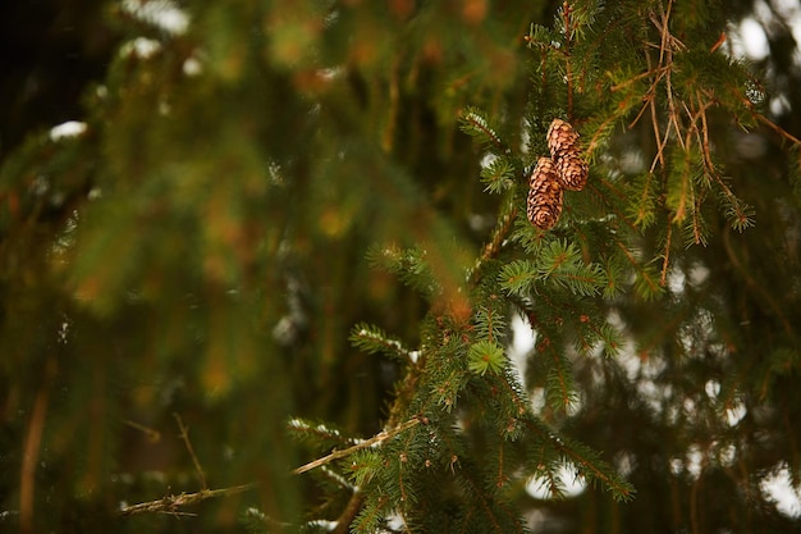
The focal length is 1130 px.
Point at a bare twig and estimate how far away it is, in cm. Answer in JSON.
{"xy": [182, 501], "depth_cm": 87.6}
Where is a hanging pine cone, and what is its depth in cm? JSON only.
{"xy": [544, 195], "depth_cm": 80.8}
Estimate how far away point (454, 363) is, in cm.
84.1
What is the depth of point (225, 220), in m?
0.620
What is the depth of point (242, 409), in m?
0.742
